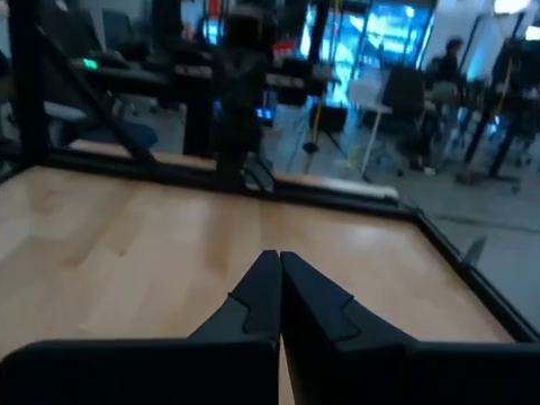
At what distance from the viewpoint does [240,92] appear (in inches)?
17.70

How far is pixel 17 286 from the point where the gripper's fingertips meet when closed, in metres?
0.37

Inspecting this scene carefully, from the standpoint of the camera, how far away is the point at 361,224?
670 millimetres

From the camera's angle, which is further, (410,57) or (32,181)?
(410,57)

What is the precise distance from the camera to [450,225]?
9.556ft

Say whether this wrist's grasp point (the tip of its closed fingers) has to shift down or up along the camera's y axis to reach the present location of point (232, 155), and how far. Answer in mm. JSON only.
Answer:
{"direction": "up", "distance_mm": 103}

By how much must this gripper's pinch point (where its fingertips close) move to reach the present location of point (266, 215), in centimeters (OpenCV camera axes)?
(-1.0, 0.3, 52.1)

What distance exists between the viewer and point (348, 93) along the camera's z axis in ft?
11.64

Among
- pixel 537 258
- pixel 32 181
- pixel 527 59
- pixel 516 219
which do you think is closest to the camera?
pixel 32 181

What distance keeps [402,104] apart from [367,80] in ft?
1.45

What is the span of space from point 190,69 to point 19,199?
0.32 metres

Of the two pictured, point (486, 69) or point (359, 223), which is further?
point (486, 69)

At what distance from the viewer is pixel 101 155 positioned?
2.261ft

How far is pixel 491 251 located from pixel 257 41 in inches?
105.88

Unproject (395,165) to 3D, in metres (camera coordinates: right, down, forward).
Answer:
(1.392, -0.408, 4.210)

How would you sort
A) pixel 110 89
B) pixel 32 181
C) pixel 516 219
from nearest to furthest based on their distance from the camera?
pixel 32 181, pixel 110 89, pixel 516 219

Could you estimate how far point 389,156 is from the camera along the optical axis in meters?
4.24

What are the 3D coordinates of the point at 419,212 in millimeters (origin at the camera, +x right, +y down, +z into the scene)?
(286, 19, 730)

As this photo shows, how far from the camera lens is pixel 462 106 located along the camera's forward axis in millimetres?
4108

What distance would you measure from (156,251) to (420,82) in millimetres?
3784

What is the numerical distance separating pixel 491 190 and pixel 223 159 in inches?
160.51

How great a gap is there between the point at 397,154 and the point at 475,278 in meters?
4.04

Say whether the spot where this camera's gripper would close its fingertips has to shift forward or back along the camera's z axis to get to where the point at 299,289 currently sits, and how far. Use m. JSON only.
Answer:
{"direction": "back", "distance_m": 0.029}

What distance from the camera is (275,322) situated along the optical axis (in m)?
0.07

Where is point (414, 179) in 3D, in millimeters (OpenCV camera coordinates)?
(1480, -237, 3893)

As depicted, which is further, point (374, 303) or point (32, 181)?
point (32, 181)

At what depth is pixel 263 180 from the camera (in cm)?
70.2
